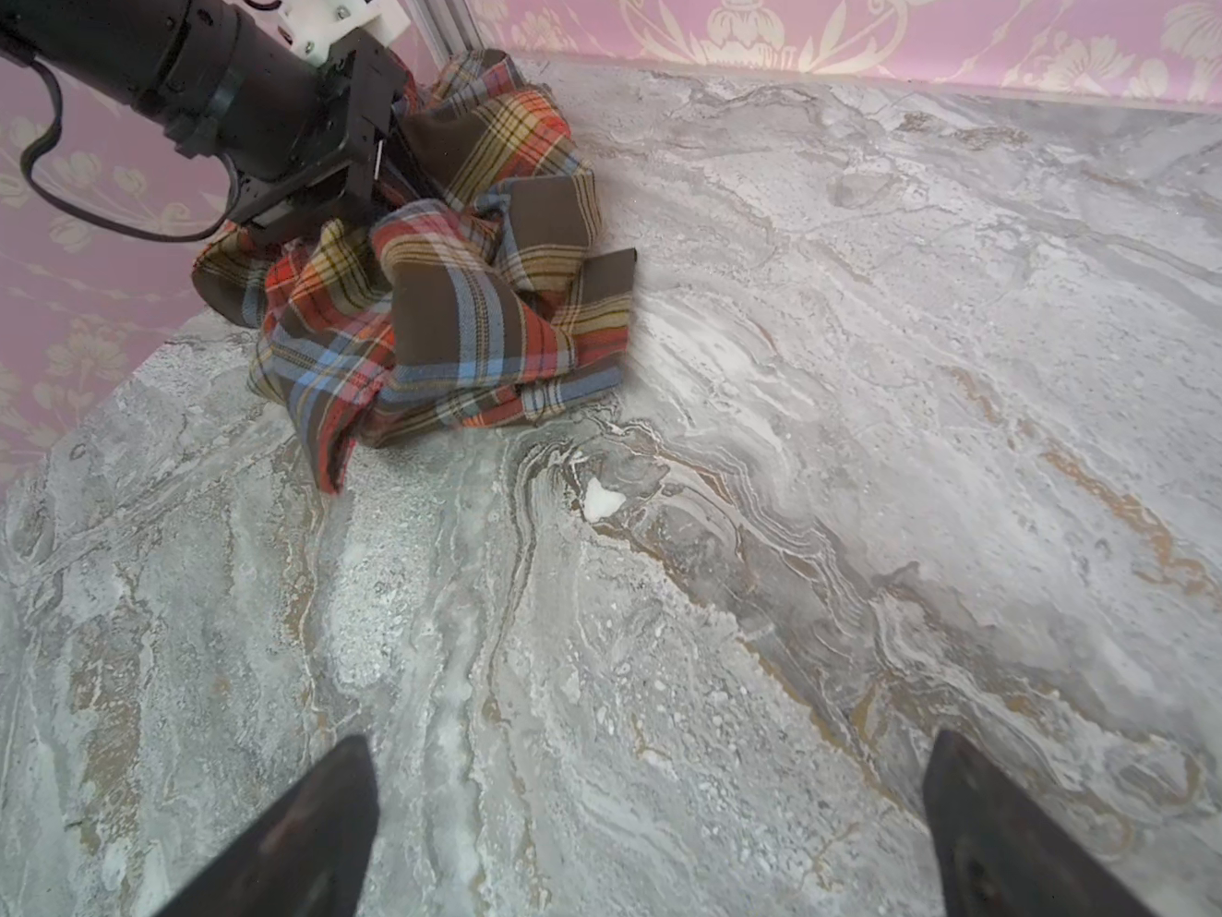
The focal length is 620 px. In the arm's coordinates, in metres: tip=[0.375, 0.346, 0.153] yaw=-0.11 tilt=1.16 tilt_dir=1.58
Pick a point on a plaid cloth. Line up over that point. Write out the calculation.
Plaid cloth: pixel (446, 317)
Spot straight below the gripper: (747, 860)
Gap right in the picture ≈ -0.101 m
Gap up in the picture ≈ 0.181 m
Picture right, in the arm's axes = (cos(yaw), sin(yaw)) = (cos(-0.11), sin(-0.11)) = (0.994, -0.110)
Picture up, in the arm's axes = (-sin(yaw), cos(yaw)) = (0.110, 0.994)
Move = gap right × picture right + gap up × picture up = -0.101 × (0.994, -0.110) + 0.181 × (0.110, 0.994) = (-0.080, 0.191) m
Goal = tip + move = (0.375, 0.346) + (-0.080, 0.191) = (0.295, 0.537) m
Length of the move = √((-0.080)² + 0.191²) = 0.207 m
Lined up to begin with (within 0.02 m)? 0.207 ≥ 0.02, so no
